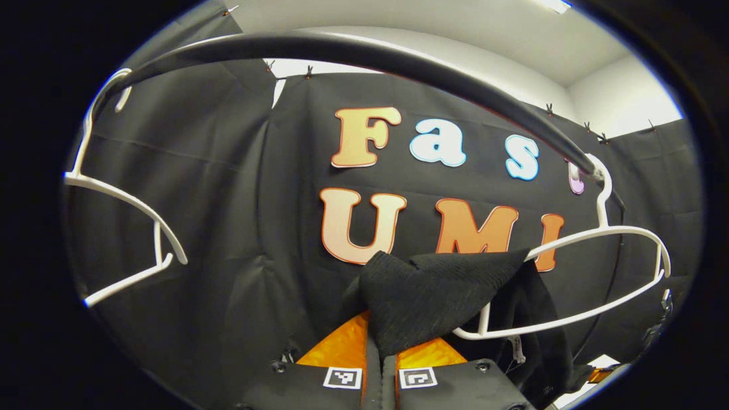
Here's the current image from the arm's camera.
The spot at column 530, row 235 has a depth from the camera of 76.2cm.
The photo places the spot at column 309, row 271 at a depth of 89.9cm.
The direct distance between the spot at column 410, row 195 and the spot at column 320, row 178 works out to 39.5cm.
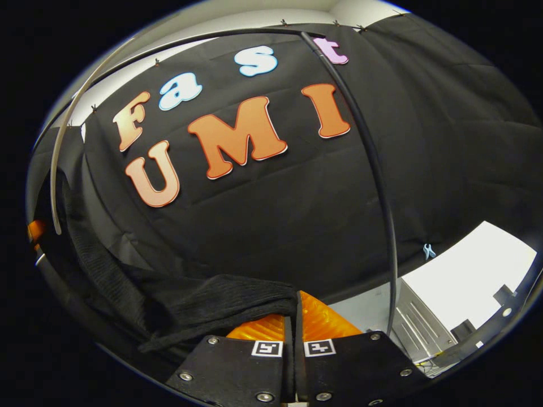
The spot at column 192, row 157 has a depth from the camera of 75.9cm.
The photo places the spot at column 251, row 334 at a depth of 7.6cm.
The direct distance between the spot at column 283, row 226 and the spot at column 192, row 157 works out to 58.0cm.
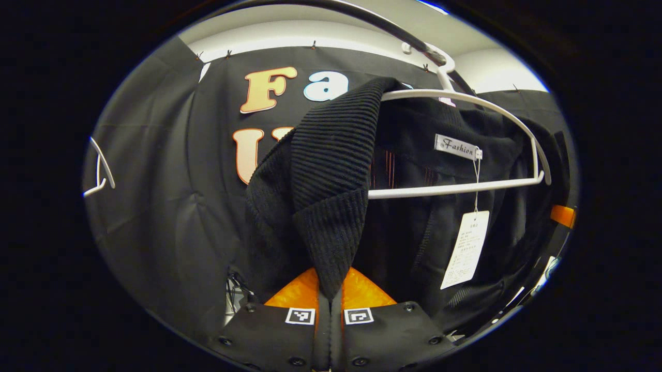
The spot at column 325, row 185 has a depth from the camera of 9.1cm.
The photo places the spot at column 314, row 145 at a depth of 9.7cm.
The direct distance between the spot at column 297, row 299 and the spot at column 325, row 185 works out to 8.2cm.
